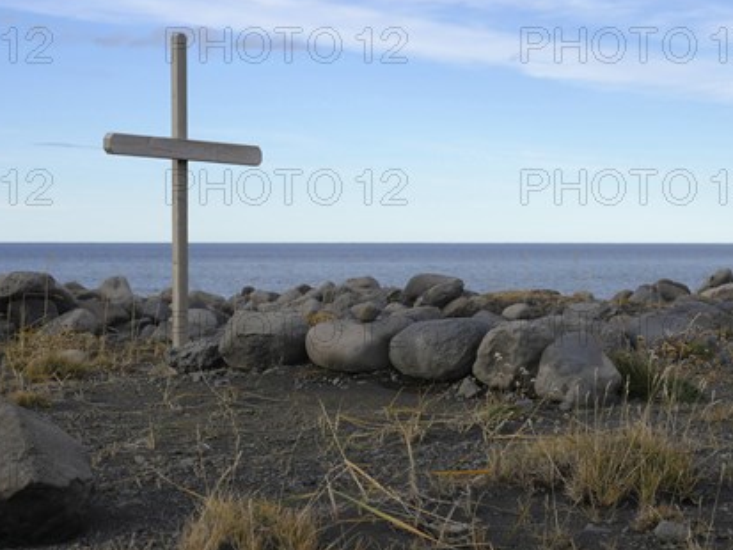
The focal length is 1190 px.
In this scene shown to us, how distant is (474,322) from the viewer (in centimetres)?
896

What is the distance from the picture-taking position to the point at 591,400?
26.3ft

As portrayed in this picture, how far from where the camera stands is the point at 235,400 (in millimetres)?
8313

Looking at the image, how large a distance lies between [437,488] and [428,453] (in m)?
0.99

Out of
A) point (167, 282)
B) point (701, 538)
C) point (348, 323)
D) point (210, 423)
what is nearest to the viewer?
point (701, 538)

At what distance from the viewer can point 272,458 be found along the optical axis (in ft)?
21.4

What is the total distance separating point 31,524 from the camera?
4.93m

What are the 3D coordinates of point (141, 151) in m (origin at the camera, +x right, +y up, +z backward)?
(-1.90, 1.04, -9.98)

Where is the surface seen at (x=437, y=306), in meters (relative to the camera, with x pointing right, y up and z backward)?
(0.91, -0.40, -15.30)

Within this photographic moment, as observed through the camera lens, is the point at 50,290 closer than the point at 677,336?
No

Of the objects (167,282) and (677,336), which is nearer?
(677,336)

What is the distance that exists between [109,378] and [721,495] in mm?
5547

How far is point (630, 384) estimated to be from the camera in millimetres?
8244

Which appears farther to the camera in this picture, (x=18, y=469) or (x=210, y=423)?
(x=210, y=423)

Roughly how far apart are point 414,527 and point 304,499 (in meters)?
0.80

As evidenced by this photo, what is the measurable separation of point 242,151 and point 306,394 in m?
2.96

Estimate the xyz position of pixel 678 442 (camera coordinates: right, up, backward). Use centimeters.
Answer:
(151, -81, -576)

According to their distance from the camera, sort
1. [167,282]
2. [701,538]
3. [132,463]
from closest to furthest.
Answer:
1. [701,538]
2. [132,463]
3. [167,282]

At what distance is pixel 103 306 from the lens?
14980mm

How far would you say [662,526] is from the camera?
482 centimetres

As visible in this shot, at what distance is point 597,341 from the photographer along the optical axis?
883cm

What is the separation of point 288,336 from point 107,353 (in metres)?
2.20

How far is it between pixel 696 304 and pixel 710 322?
297 centimetres
